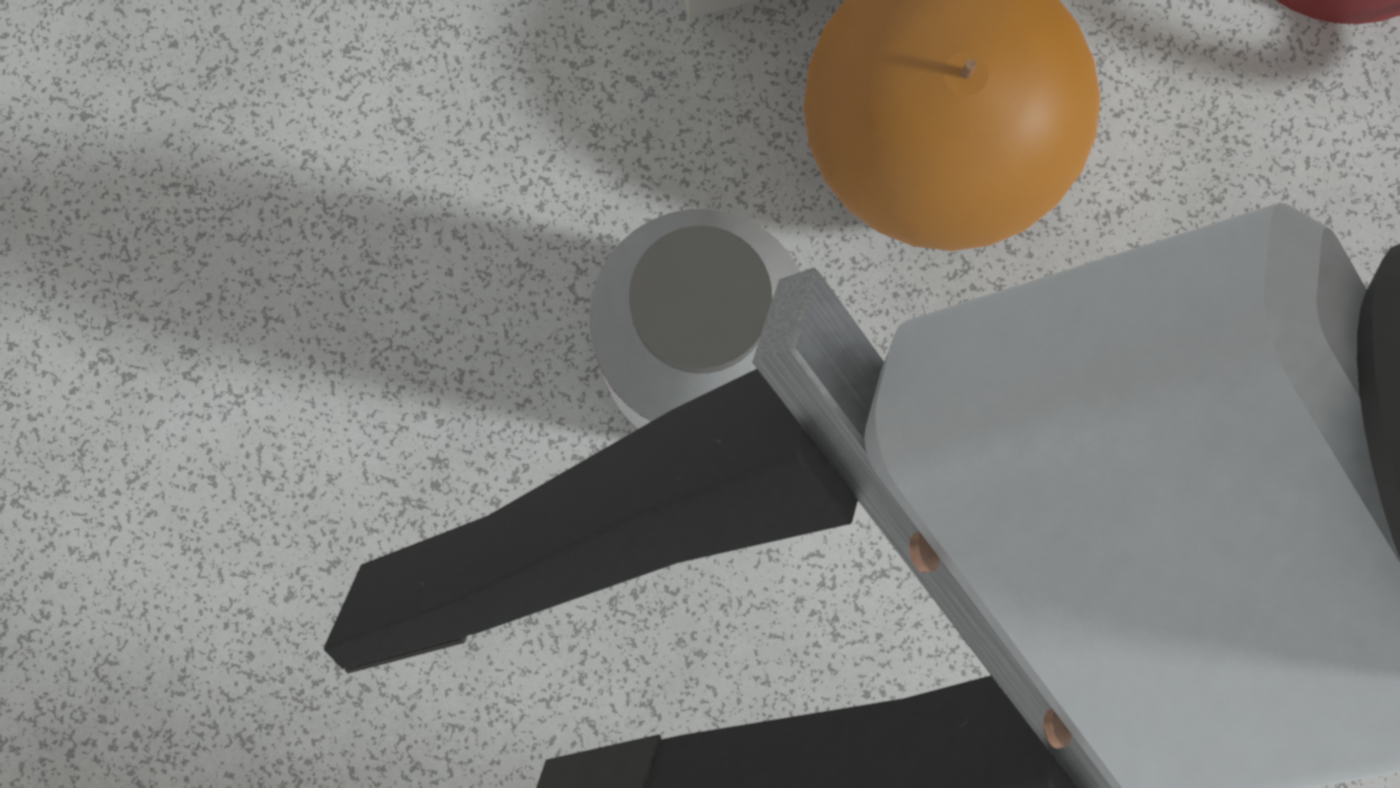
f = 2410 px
how far away is the bottle at (683, 308) from the surface at (522, 704)
(A) 28.0 cm
(B) 16.2 cm
(C) 48.4 cm
=> (B) 16.2 cm
Give me the depth of the bottle at (683, 308).
(A) 17.0 cm
(B) 35.0 cm
(C) 24.4 cm
(D) 50.3 cm
=> (D) 50.3 cm
Which object has the greater depth, the surface at (923, 511) or the surface at (1109, 194)?
(A) the surface at (1109, 194)
(B) the surface at (923, 511)
=> (A) the surface at (1109, 194)
Could you estimate how far the surface at (880, 138) is from the camera?
(A) 57.7 cm
(B) 88.8 cm
(C) 37.4 cm
=> (A) 57.7 cm
Tell me the distance from the viewpoint to the surface at (940, 590).
(A) 8.2 cm
(B) 29.4 cm
(C) 15.5 cm
=> (B) 29.4 cm
Between the surface at (1102, 637) and the surface at (1007, 6), which is further from where the shot was taken?
(A) the surface at (1102, 637)
(B) the surface at (1007, 6)
=> (B) the surface at (1007, 6)
Quick sanity check: the surface at (522, 704) more than 100 cm out from the camera?
(A) Yes
(B) No
=> (B) No
